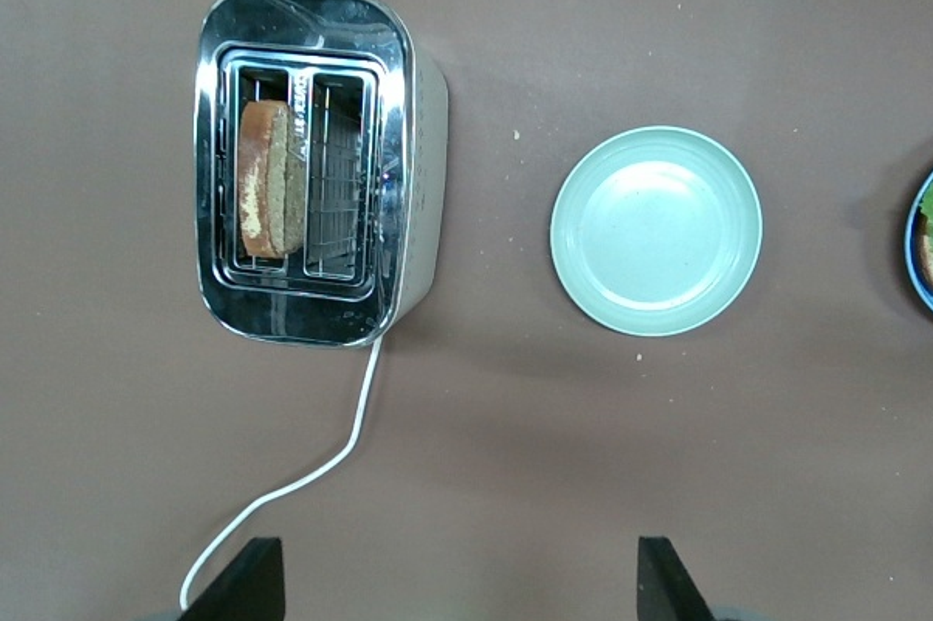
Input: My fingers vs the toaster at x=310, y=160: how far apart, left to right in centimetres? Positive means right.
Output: -12.4
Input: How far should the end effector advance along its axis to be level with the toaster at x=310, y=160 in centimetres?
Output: 26.9
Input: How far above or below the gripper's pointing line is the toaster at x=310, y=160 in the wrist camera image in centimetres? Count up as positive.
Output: 15.3
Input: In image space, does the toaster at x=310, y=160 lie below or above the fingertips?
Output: above
